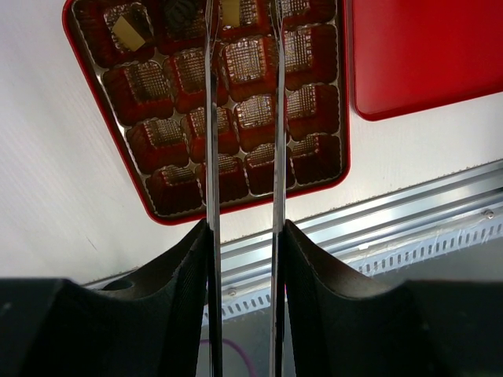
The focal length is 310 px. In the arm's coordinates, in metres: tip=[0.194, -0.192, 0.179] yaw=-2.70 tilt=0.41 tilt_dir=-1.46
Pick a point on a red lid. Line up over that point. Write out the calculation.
Red lid: at (427, 54)
Where the gripper would land: (225, 143)
Error right in the image ≈ 0.194 m
Error up in the image ≈ 0.065 m
Image right, in the arm's axes = (cos(yaw), sin(yaw)) = (cos(-2.70), sin(-2.70)) = (-0.904, -0.427)
Image up, in the arm's axes = (-sin(yaw), cos(yaw)) = (0.427, -0.904)
Move = error right × image right + error up × image up = 0.194 × (-0.904, -0.427) + 0.065 × (0.427, -0.904) = (-0.148, -0.142) m
New position = tip + move = (0.194, -0.192) + (-0.148, -0.142) = (0.046, -0.334) m
Distance to move = √((-0.148)² + (-0.142)²) = 0.205 m
Lined up before moving (within 0.02 m)? 0.205 ≥ 0.02, so no
